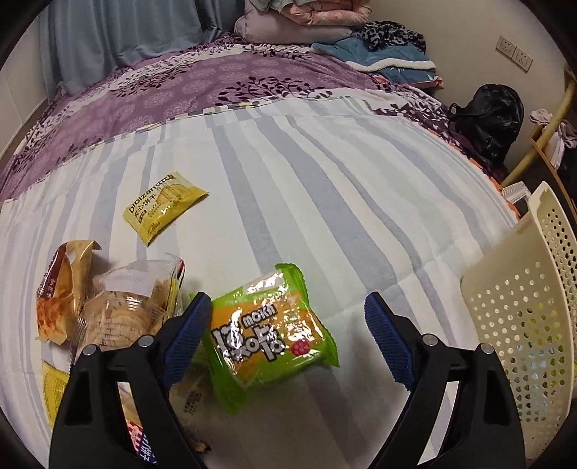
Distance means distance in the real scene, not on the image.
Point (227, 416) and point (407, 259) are 17.9 cm apart.
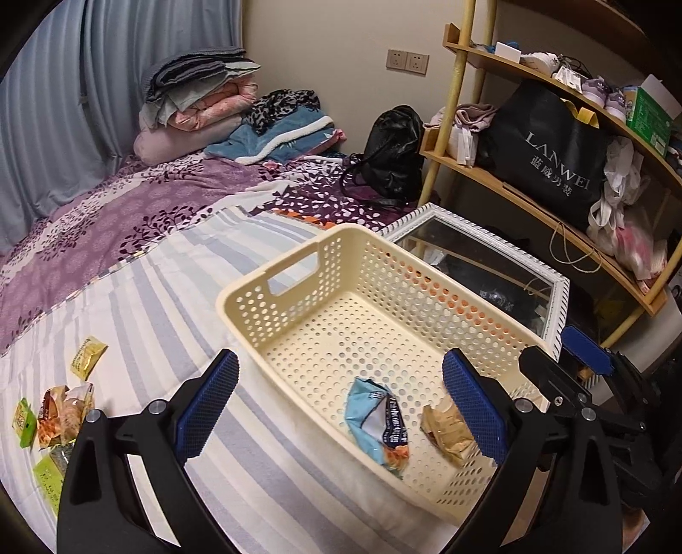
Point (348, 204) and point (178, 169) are 75.8 cm apart.
